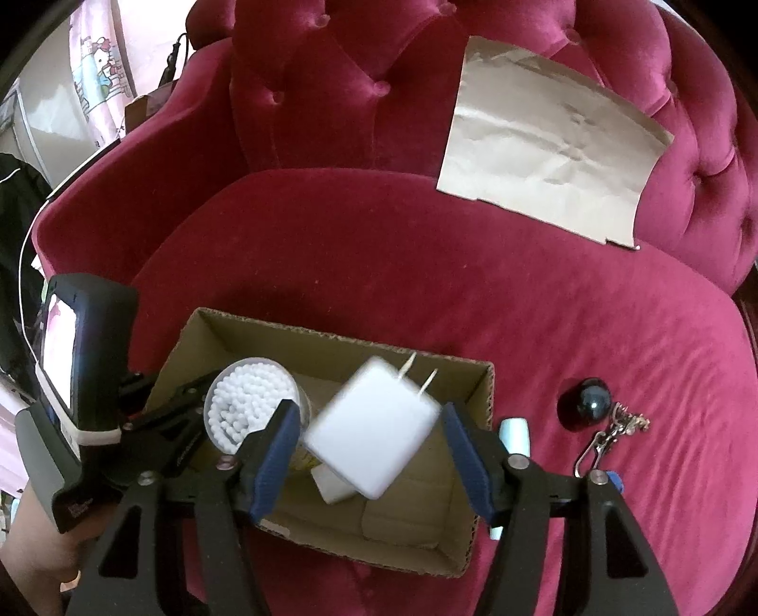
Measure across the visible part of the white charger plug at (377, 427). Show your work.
Real span ≈ 3.8 cm
Edge pixels: (337, 393), (412, 458)
Span in the image = √((412 - 337)² + (458 - 393)²) = 99 px
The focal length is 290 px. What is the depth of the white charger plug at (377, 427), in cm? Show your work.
Distance from the camera = focal length · real span / span in the image = 290 · 3.8 / 99 = 11.1 cm
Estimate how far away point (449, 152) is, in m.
0.327
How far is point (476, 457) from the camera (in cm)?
7.7
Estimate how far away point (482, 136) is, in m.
0.302
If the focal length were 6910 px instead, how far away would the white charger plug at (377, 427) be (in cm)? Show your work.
Distance from the camera = focal length · real span / span in the image = 6910 · 3.8 / 99 = 265.2 cm
